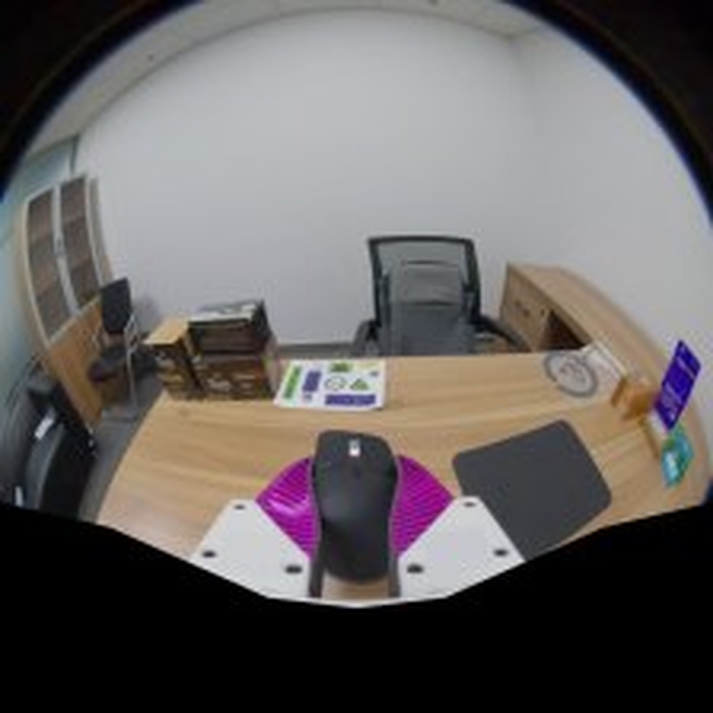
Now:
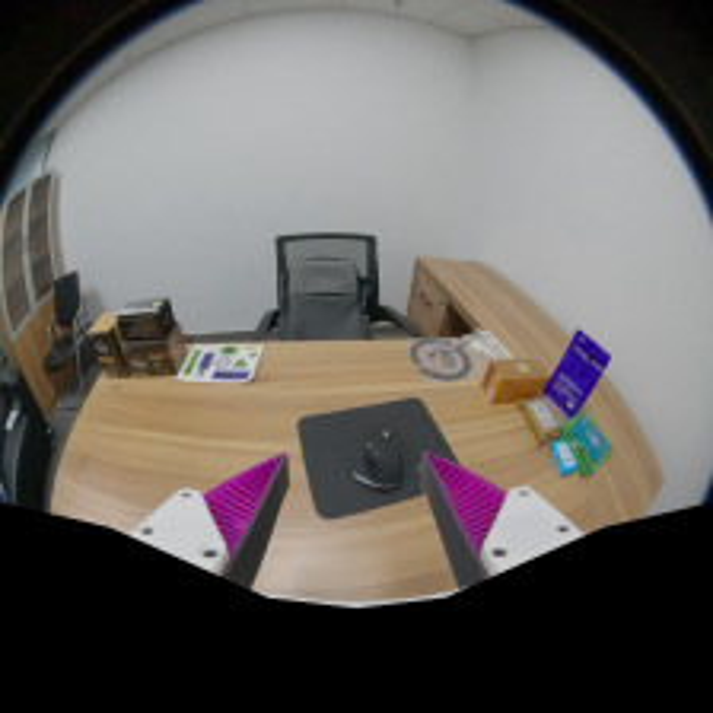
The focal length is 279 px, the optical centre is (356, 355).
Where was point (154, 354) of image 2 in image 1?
[243, 373]
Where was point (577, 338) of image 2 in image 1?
[679, 349]
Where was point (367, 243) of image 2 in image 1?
[465, 247]
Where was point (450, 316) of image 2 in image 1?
[552, 326]
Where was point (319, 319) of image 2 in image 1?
[424, 330]
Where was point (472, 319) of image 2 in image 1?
[581, 330]
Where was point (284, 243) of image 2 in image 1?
[377, 246]
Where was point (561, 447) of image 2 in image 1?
[669, 457]
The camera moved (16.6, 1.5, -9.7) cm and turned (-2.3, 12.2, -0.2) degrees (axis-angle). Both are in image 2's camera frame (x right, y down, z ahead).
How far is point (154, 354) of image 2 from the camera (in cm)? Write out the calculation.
Same point in image 1: (243, 373)
Lens distortion: too large to triangulate
Depth ~ 50.8 cm
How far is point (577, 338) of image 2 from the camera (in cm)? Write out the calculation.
Same point in image 1: (679, 349)
Lens distortion: too large to triangulate
Depth ~ 50.2 cm
